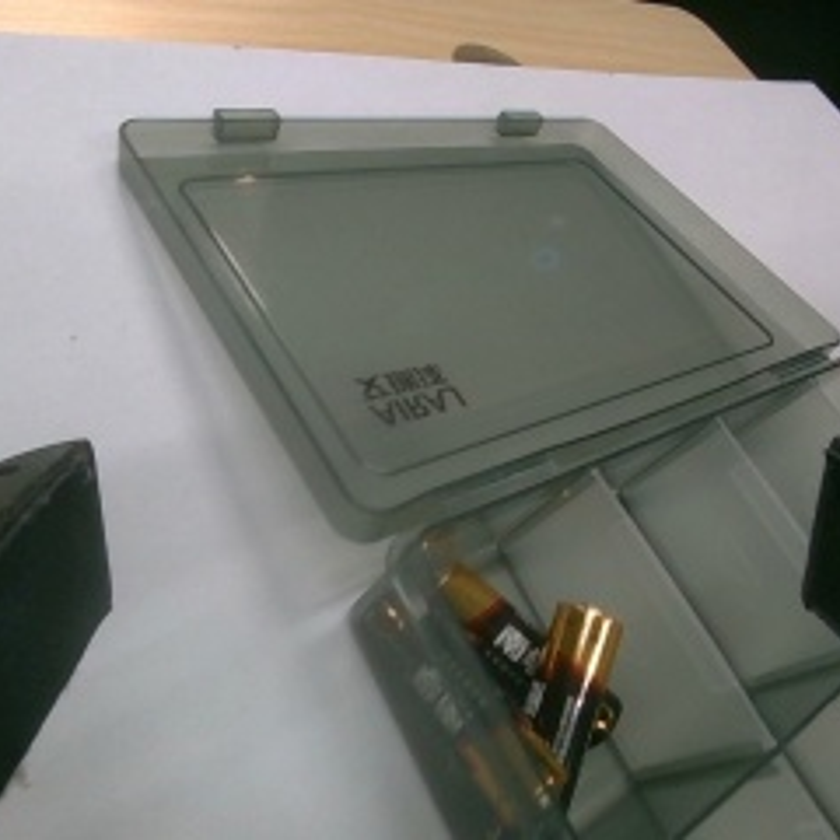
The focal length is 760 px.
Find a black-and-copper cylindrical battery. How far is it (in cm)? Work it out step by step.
Pixel: (586, 635)
Edge pixels: (542, 694), (596, 710)
Size in pixels = √((596 - 542)² + (710 - 694)²) = 56 px
Physical size ≈ 1.0 cm
Depth = focal length · physical size / size in pixels = 760 · 1.0 / 56 = 13.6 cm
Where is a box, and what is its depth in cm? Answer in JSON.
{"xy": [558, 393], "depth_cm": 23.2}
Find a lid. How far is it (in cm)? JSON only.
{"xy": [477, 295], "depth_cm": 24.0}
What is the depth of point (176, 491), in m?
0.167
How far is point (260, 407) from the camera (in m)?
0.187
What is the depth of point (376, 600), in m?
0.156
